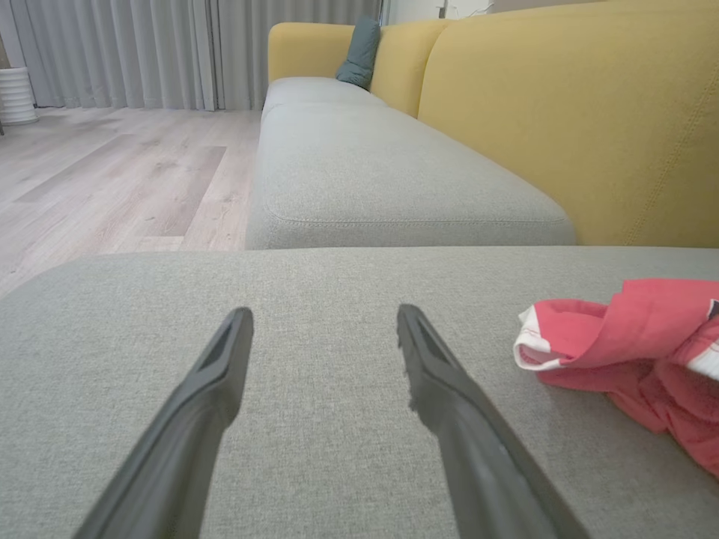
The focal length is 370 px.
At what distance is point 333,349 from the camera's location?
25.2cm

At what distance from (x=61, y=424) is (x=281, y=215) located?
420mm

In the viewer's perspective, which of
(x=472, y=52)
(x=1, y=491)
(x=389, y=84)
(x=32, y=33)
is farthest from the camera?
(x=32, y=33)

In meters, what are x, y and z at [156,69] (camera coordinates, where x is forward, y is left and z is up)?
(3.035, 1.750, 1.738)

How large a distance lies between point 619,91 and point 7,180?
2137 millimetres

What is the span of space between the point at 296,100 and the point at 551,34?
3.117ft

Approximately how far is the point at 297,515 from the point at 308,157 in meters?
0.67

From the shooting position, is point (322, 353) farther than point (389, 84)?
No

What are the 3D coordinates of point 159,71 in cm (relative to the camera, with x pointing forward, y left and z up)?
(303.8, 172.4, 172.4)

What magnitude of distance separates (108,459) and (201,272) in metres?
0.20

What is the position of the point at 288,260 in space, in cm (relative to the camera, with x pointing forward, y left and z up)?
(38.1, 7.5, 0.9)

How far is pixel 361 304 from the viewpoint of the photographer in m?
0.30

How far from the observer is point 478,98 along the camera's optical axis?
42.38 inches

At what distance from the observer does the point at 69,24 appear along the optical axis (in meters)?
2.74

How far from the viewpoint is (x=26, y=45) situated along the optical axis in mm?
2729

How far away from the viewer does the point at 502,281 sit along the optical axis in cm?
35.6

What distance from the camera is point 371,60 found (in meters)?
2.14

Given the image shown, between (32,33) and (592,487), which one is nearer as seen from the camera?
(592,487)

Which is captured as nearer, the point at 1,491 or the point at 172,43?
the point at 1,491

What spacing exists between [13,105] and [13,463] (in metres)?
3.29

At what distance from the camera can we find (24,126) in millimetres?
2329

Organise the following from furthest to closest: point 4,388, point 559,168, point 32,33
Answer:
point 32,33 > point 559,168 > point 4,388

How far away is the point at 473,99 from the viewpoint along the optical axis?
3.614ft
